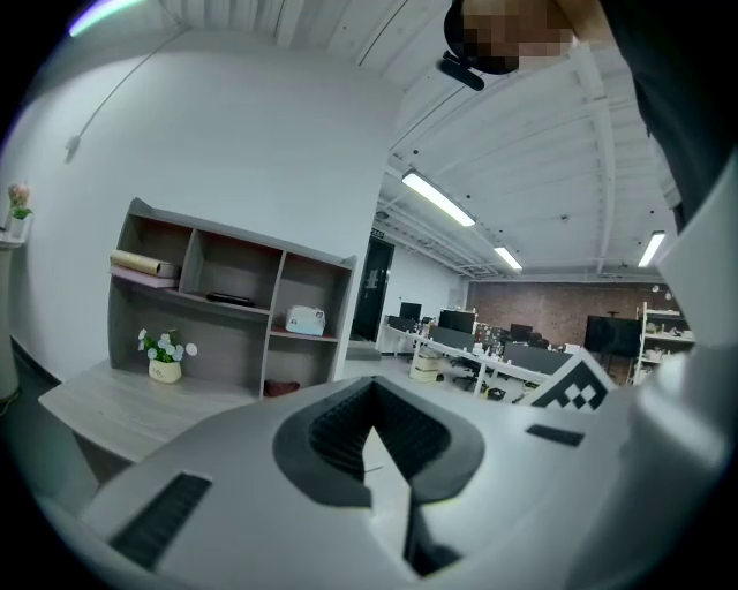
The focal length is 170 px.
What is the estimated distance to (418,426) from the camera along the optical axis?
6.6cm

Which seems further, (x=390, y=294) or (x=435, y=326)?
(x=390, y=294)

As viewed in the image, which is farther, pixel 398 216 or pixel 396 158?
pixel 398 216

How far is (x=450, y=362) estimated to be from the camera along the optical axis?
402.1 cm

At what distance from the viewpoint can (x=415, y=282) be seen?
4.10 meters

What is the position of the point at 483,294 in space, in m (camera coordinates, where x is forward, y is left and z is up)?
(4.501, -3.316, 0.013)

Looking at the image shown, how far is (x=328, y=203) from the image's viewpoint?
67.5 cm

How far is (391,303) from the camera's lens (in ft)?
12.48

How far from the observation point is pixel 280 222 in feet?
1.93

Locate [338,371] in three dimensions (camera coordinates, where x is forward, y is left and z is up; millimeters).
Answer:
(728, 137, -343)

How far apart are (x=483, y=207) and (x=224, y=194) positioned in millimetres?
2919

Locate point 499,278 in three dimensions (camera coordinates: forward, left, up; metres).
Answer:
(4.092, -3.576, 0.456)

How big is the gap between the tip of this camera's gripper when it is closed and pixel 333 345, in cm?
55.2

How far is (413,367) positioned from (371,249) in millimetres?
2777

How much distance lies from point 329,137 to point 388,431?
1.02 meters

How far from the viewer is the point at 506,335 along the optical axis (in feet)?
10.50

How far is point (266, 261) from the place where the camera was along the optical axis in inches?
22.73

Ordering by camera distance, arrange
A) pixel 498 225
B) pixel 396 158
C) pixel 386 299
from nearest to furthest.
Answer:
pixel 396 158 < pixel 498 225 < pixel 386 299

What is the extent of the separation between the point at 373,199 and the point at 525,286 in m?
4.83

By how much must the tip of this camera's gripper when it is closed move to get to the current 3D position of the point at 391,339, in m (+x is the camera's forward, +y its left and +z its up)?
(3.642, -0.483, -0.936)

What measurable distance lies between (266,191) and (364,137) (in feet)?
2.00

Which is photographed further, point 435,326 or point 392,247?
point 392,247

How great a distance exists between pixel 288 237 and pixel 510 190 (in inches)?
99.67

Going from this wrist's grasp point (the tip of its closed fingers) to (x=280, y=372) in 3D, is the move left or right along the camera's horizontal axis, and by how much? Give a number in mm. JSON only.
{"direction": "left", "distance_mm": 357}

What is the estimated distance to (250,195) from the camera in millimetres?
523

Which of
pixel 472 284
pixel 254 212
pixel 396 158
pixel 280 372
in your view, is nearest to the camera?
pixel 254 212

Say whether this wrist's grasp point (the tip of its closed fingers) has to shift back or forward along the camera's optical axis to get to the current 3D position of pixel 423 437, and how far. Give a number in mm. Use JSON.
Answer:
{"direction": "back", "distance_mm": 49}
